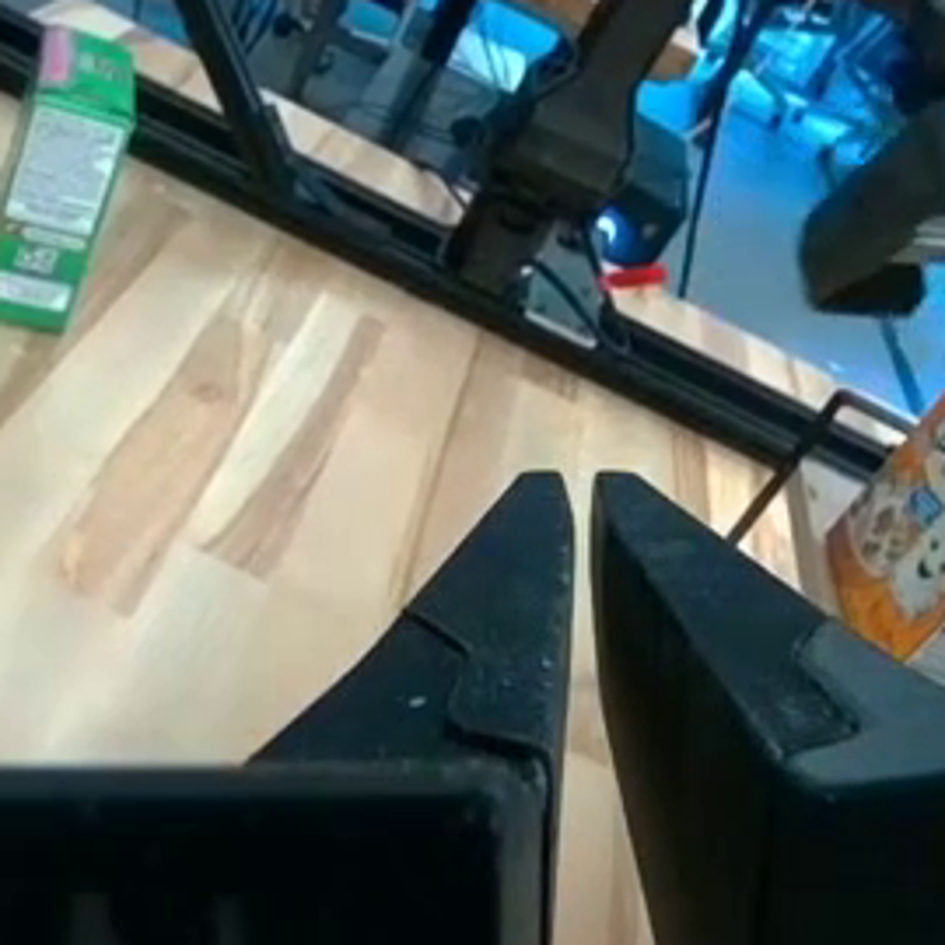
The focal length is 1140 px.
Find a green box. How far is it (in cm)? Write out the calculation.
Position in the image: (75, 117)
Edges: (25, 325), (98, 36)
Span in the image = √((98 - 25)² + (325 - 36)²) = 298 px
Real span ≈ 13.7 cm
Distance from the camera = focal length × real span / span in the image = 1140 × 13.7 / 298 = 52.4 cm
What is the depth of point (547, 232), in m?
0.720
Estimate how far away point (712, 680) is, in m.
0.067
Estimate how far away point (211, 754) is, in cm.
40.2
